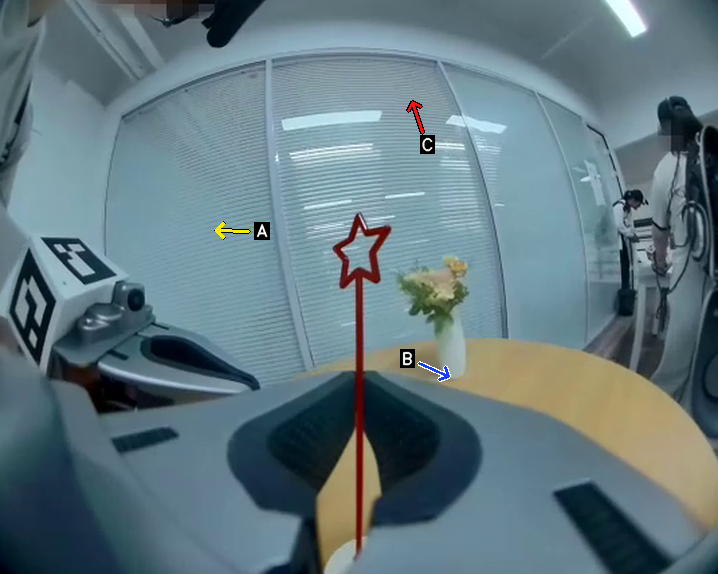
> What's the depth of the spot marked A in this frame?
Approximately 0.752 metres
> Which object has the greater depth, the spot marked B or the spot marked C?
The spot marked C
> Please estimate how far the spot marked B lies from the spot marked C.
Approximately 1.289 metres
